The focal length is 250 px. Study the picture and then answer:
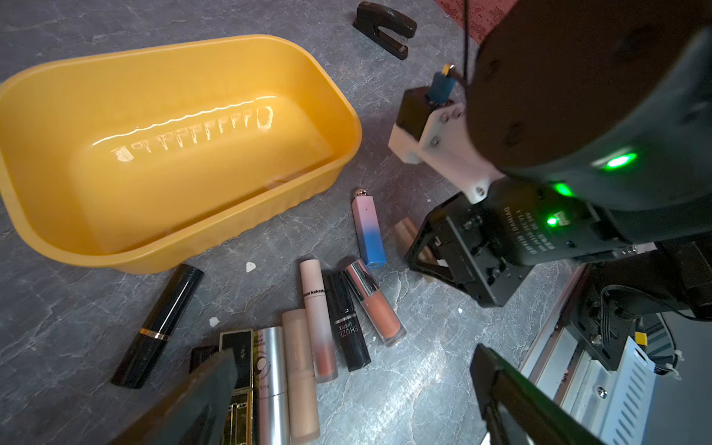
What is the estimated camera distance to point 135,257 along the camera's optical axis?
0.15 m

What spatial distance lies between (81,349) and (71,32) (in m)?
0.32

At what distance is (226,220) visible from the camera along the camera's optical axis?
17.5 centimetres

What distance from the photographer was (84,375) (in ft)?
0.56

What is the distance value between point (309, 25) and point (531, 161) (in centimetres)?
44.8

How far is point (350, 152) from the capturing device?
0.23 metres

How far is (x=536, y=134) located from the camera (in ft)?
0.23

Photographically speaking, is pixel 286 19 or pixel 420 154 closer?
pixel 420 154

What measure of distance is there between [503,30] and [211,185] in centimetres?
24.9

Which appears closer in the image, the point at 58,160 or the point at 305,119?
the point at 58,160

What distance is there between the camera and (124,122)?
0.764 ft

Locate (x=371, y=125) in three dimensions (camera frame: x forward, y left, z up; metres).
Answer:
(0.347, -0.026, 0.124)

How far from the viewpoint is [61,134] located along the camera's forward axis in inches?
7.95

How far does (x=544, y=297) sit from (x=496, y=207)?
0.23 m

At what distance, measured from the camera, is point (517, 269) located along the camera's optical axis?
6.56 inches

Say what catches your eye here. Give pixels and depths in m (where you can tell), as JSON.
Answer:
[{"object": "glossy yellow plastic box", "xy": [250, 219]}, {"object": "veined grey counter", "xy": [404, 385], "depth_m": 0.223}]

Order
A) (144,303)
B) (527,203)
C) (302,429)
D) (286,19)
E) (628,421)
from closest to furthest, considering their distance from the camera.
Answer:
(527,203) < (302,429) < (144,303) < (628,421) < (286,19)

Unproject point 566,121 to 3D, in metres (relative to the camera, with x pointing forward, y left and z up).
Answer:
(0.064, -0.054, 0.024)
